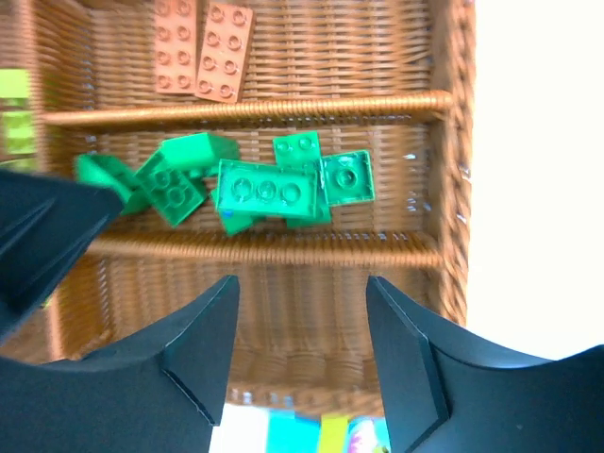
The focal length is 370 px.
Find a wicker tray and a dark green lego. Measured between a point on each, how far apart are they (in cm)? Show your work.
Wicker tray: pixel (374, 75), depth ≈ 25.5 cm
Dark green lego: pixel (346, 172), depth ≈ 24.6 cm
Offset in the image plane ≈ 7.1 cm
Depth offset = 25.5 − 24.6 = 0.9 cm
Straight-line distance = √(offset in the image plane² + depth offset²) = √(7.1² + 0.9²) = 7.2 cm
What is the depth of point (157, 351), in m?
0.076
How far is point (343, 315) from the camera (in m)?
0.281
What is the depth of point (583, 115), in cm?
24.3
